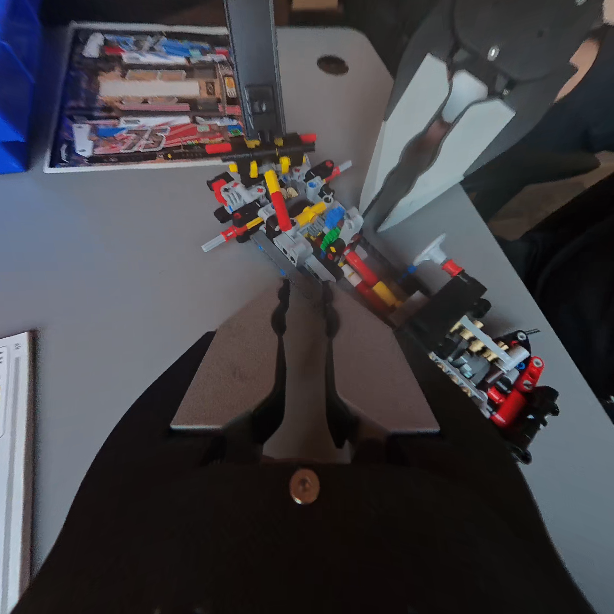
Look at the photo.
Estimate the distance from the camera to pixel (x=94, y=288). Give it in cm. Leave out the unit. -> 16.0
Tell me the distance from the viewpoint to pixel (x=477, y=373). Give it in cm. Leave out the unit. -> 13.9
Let me check the distance from pixel (x=458, y=283) to pixel (x=256, y=252). Give it in cm. Leave out the unit. -> 12.8
What's the camera's distance to pixel (x=608, y=228) (cm)? Leave out the unit. -> 21.8
